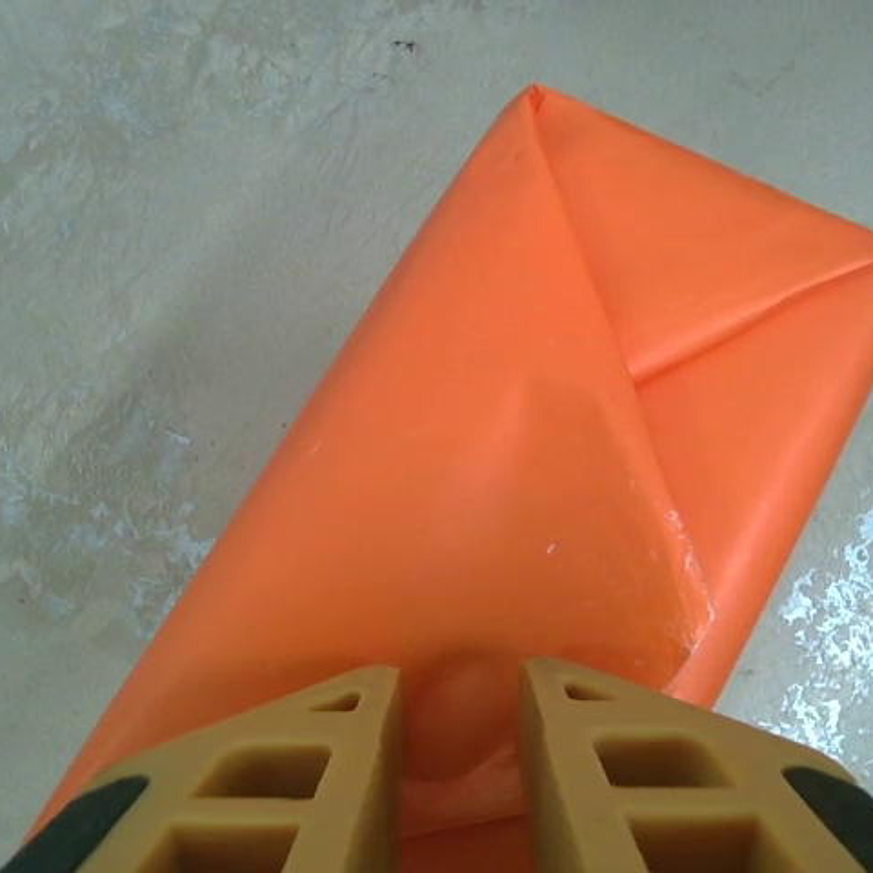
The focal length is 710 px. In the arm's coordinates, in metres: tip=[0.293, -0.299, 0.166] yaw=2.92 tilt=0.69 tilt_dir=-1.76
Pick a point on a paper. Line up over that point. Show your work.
Paper: at (606, 419)
Spot straight below the gripper: (458, 690)
Error right in the picture ≈ 0.020 m
Error up in the picture ≈ 0.035 m
Picture right, in the arm's axes = (cos(yaw), sin(yaw)) = (cos(2.92), sin(2.92)) = (-0.976, 0.220)
Picture up, in the arm's axes = (-sin(yaw), cos(yaw)) = (-0.220, -0.976)
Move = error right × picture right + error up × picture up = 0.020 × (-0.976, 0.220) + 0.035 × (-0.220, -0.976) = (-0.027, -0.030) m
Goal = tip + move = (0.293, -0.299) + (-0.027, -0.030) = (0.266, -0.329) m
Length of the move = √((-0.027)² + (-0.030)²) = 0.040 m
Lined up before the move (within 0.02 m)? 0.040 ≥ 0.02, so no
